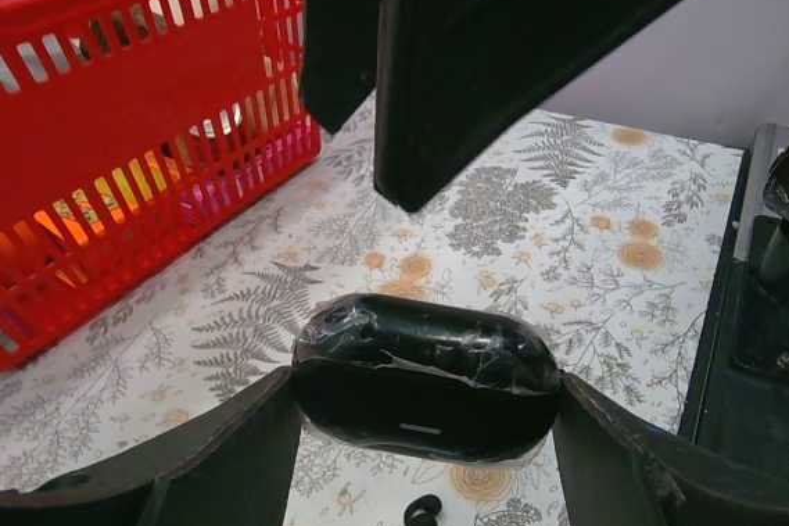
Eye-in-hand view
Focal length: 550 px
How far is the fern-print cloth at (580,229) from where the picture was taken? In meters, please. 0.521
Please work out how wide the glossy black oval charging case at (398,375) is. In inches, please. 1.4
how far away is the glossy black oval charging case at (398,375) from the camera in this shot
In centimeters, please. 12.4
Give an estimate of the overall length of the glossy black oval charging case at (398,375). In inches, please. 2.5
